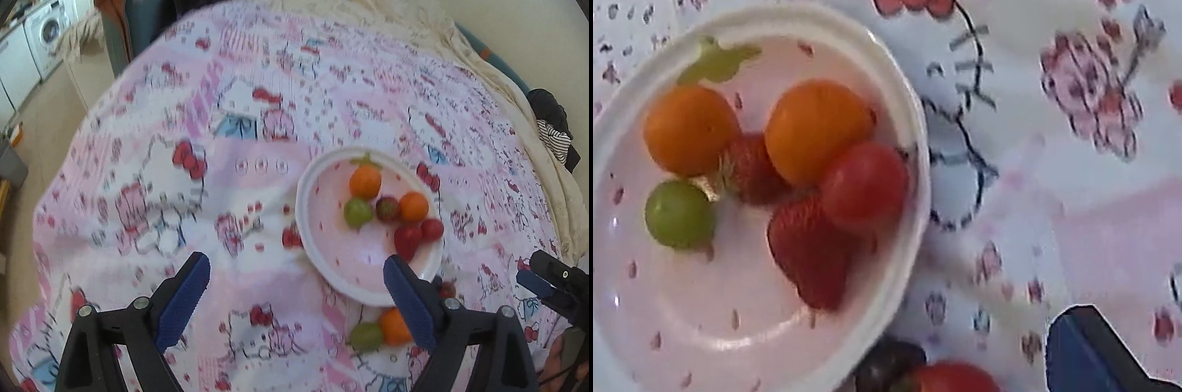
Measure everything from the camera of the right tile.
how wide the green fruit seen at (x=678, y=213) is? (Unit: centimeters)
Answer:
3.3 cm
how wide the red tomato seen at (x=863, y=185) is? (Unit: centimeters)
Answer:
3.0 cm
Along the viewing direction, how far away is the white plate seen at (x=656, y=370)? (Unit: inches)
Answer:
Estimated at 11.2 in.
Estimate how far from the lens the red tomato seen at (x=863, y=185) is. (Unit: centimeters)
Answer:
23.5 cm from the camera.
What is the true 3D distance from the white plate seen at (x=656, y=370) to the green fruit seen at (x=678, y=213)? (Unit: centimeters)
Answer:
7.2 cm
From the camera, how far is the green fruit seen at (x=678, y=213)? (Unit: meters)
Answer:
I'd estimate 0.296 m.
